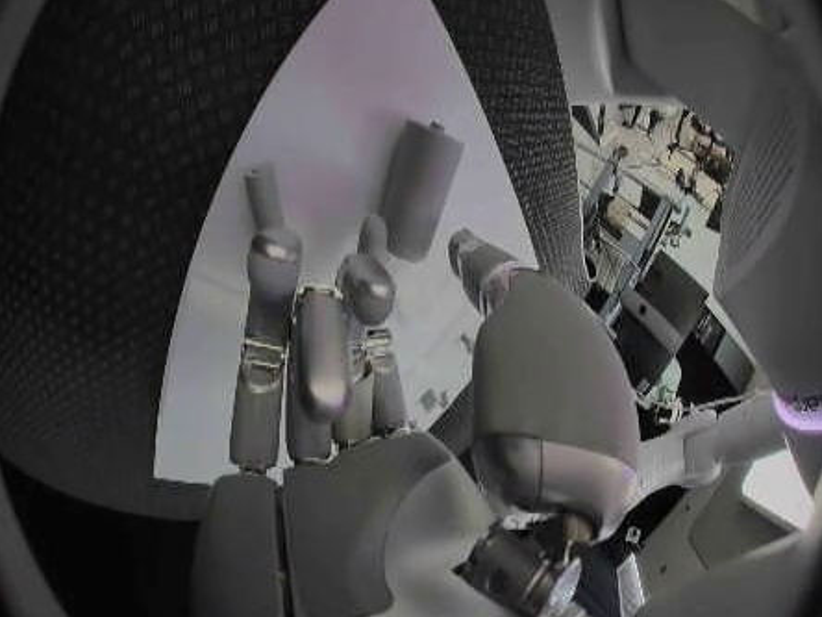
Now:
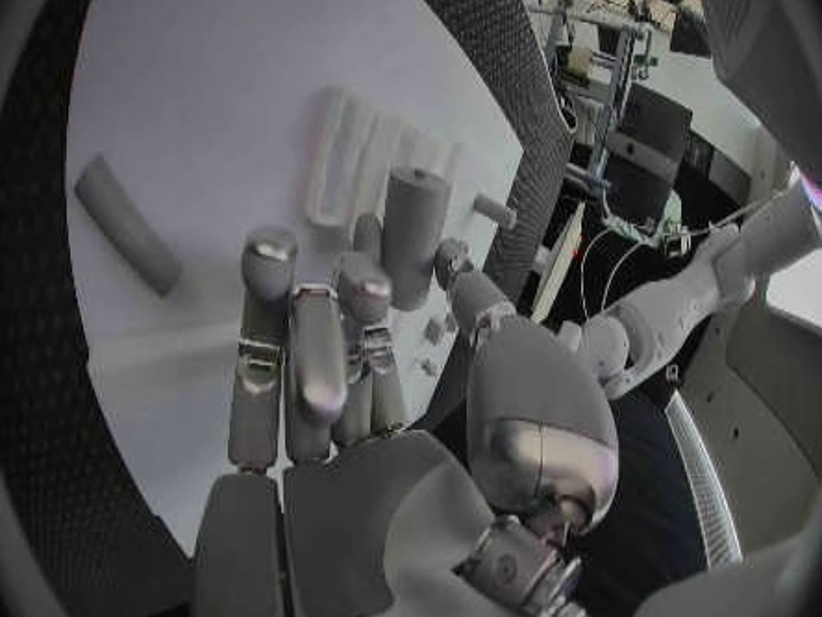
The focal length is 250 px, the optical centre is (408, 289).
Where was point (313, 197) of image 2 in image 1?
[389, 269]
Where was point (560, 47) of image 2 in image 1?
[604, 194]
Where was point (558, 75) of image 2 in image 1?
[595, 219]
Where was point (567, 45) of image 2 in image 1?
[611, 194]
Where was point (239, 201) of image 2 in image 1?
[343, 247]
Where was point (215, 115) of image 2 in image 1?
[351, 185]
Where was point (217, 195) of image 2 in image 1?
[331, 236]
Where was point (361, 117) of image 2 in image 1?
[437, 230]
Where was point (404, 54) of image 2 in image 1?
[478, 196]
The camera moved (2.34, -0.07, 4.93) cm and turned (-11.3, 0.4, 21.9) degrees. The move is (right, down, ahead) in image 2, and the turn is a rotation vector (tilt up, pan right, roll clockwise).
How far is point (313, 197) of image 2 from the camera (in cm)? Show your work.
Match in image 1: (389, 269)
Lens distortion: too large to triangulate
Depth by eye ≈ 11.7 cm
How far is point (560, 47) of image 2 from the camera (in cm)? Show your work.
Match in image 1: (604, 194)
Lens distortion: too large to triangulate
Depth by eye ≈ 84.6 cm
